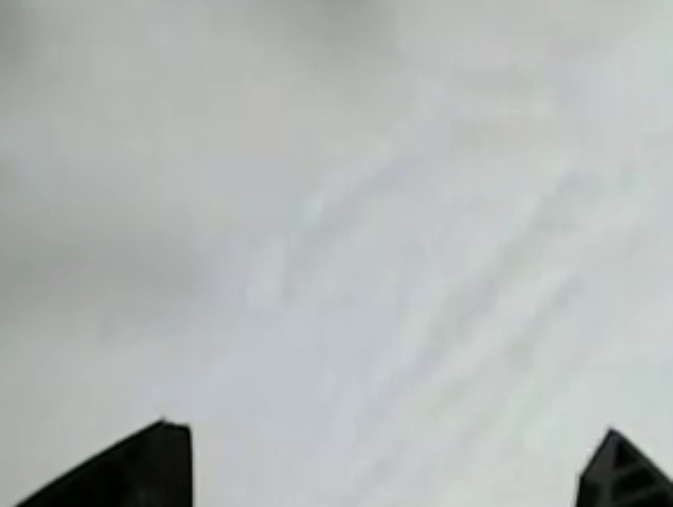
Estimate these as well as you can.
What's the straight distance from pixel x=533, y=411 over to pixel x=174, y=118, in cm? Tell me briefly.
It comes to 8.0 centimeters.
pixel x=41, y=210 or pixel x=533, y=411 nearer to camera
Tell me briefly.
Closer: pixel x=41, y=210
What distance is pixel x=467, y=465 from the camera at, in cm? Tell me briefly.
That's 19.0 centimeters.
From this vantage point, how far off is pixel x=552, y=416, in cm? Tell me briefly.
Somewhere near 18.7 centimeters.
Distance of pixel x=174, y=118 from the lens, in cm? Tell me briefly.
The camera is 15.6 centimeters from pixel x=174, y=118.
In this picture, how far from the camera is pixel x=78, y=414, in cm? Tell me briefly.
Somewhere near 17.7 centimeters.
What is the distance between the camera and pixel x=580, y=242, in cm? Tell me briefly.
17.2 centimeters from the camera.
how far is pixel x=78, y=414 from pixel x=41, y=210 in real life
(Unit: cm) Tell me briefly.
Best guess: 3.8 centimeters.
